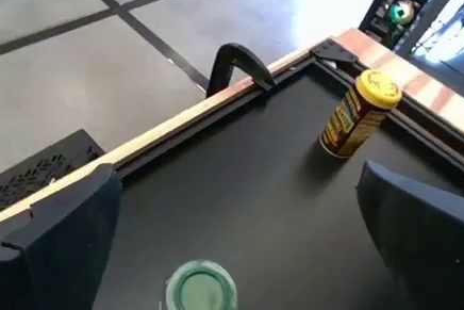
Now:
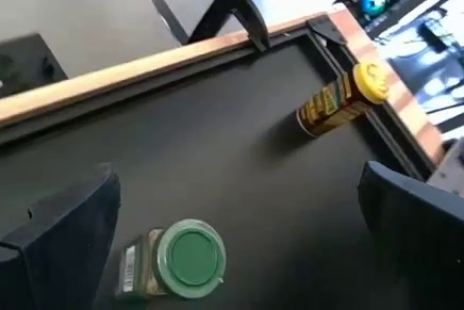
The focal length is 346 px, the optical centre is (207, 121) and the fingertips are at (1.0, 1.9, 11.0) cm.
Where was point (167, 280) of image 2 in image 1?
out of view
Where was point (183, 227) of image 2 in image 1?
[189, 267]
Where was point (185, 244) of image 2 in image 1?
[193, 284]
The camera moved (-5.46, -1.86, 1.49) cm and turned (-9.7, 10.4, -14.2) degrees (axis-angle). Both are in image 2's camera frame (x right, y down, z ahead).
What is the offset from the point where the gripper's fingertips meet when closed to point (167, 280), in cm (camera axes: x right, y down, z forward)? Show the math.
Same point in image 1: out of view, so can't triangulate
Depth by eye ≈ 19.4 cm
Right of the camera = (x - centre x) × depth / focal length = (167 - 207) × 19.4 / 346 = -2.2 cm
Down from the camera = (y - centre y) × depth / focal length = (280 - 121) × 19.4 / 346 = 8.9 cm
From the fingertips = (right, down, depth) - fingertips = (-2.2, 8.9, 19.4) - (1.0, 1.9, 11.0) = (-3.2, 7.0, 8.4) cm
Would the fingertips close on that exact spot? no
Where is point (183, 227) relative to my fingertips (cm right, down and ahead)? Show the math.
Same point in image 1: (189, 267)
Lens distortion: small
Without the rotation = (189, 267) rotated by (9.7, -10.4, 14.2) degrees = (100, 190)
Parallax in x = 100 - 183 = -83 px
Pixels from centre = 100 - 207 = -107 px
Depth = (focal length × move right - pixels from centre × move ahead) / parallax = (346 × (-5.46) - (-107) × 1.49) / (-83) = (-1889.16 - (-159.43)) / (-83) = -1729.73 / (-83) = 20.8 cm
Right of the camera = (x - centre x) × depth / focal length = (183 - 207) × 20.8 / 346 = -1.4 cm
Down from the camera = (y - centre y) × depth / focal length = (227 - 121) × 20.8 / 346 = 6.4 cm
From the fingertips = (right, down, depth) - fingertips = (-1.4, 6.4, 20.8) - (1.0, 1.9, 11.0) = (-2.4, 4.5, 9.8) cm
Would the fingertips close on that exact spot? no
